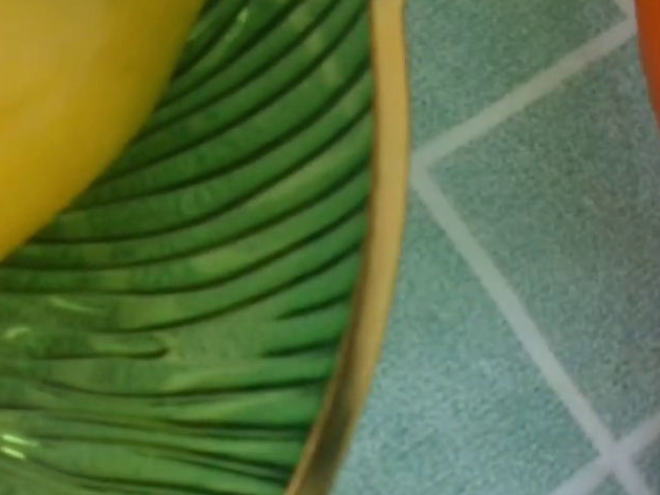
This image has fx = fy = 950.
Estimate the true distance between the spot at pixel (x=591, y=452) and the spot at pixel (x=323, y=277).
About 4 cm, straight-line.
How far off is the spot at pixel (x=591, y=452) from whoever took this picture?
Somewhere near 12 cm.
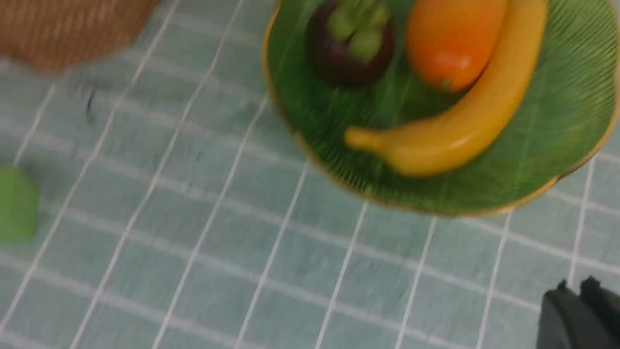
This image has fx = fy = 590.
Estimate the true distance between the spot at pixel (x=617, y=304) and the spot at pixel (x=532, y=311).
About 29 cm, straight-line.
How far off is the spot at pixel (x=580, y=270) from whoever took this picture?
Somewhere near 37 cm.
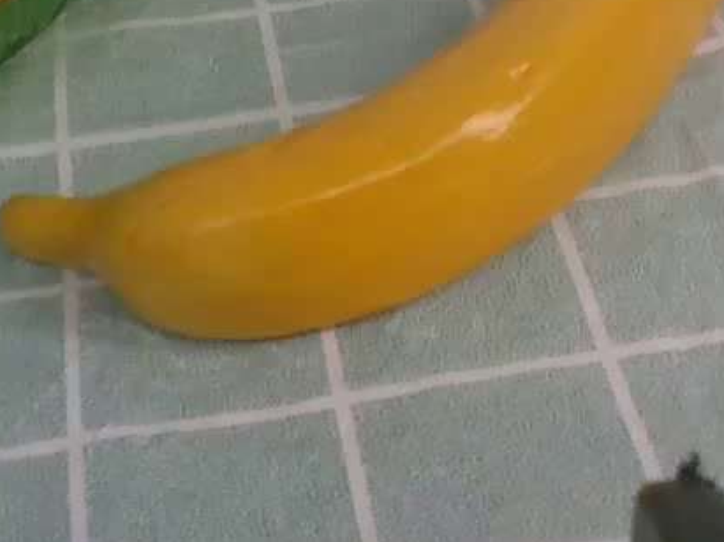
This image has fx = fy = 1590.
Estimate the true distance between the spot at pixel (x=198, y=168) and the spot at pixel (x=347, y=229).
About 3 cm, straight-line.
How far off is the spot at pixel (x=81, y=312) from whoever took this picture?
Somewhere near 30 cm.
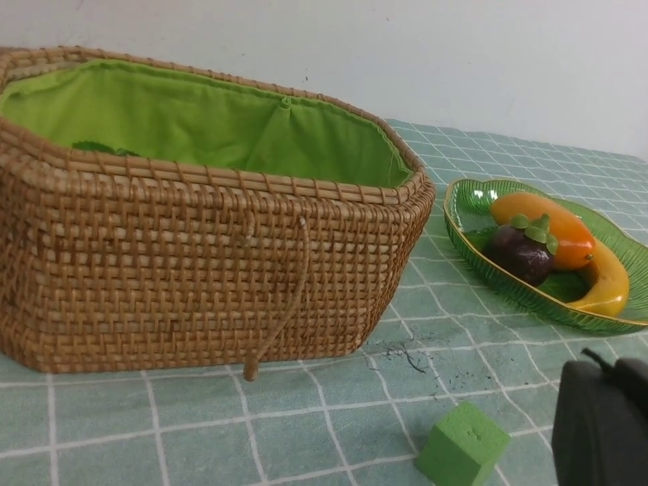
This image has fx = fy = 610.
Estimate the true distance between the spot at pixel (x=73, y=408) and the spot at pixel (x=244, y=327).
About 10 cm, straight-line.
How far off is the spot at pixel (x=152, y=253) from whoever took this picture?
Somewhere near 31 cm.
